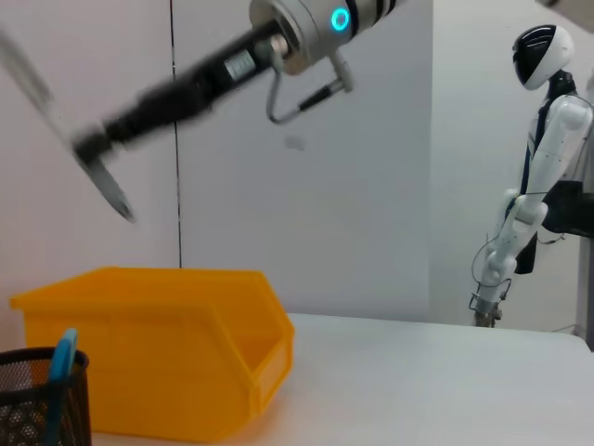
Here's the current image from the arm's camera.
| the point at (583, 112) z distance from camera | 1.71 meters |
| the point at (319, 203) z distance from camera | 0.86 meters |
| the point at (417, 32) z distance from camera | 0.81 meters |
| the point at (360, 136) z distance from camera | 0.84 meters |
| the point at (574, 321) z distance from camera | 2.30 meters |
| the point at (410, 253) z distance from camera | 0.83 meters |
